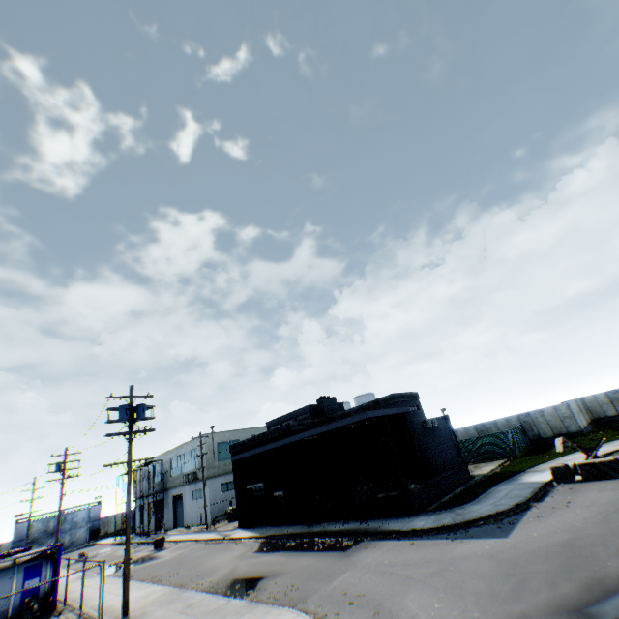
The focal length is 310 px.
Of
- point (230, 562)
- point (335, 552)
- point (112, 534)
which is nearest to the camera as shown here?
point (335, 552)

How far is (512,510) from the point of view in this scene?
14633mm

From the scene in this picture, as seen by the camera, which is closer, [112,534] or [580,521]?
[580,521]

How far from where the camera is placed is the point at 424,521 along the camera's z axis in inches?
623

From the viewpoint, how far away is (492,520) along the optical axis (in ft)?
46.0

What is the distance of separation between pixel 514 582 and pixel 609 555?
9.48 feet

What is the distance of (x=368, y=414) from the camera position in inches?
752

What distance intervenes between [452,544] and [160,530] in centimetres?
4678

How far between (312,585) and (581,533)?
9742mm

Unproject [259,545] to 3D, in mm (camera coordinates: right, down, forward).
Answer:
(-3304, 15687, 20531)

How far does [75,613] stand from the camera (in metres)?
15.2

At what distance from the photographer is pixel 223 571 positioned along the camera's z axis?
16.8 meters

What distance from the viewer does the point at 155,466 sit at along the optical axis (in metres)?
47.2

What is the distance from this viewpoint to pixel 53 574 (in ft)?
57.3

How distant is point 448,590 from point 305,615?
4.31 metres

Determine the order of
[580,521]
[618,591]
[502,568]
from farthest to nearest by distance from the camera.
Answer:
[580,521], [502,568], [618,591]

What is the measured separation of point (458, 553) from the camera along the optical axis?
11461 millimetres

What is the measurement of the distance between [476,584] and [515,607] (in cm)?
168

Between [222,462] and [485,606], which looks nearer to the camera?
[485,606]

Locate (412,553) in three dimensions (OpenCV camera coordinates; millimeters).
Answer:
(4186, 9925, 12578)

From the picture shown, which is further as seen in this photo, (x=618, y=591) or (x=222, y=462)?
(x=222, y=462)

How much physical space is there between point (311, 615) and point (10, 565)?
60.3 ft

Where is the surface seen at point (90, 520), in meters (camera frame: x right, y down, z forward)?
(-38.53, 37.17, 54.44)
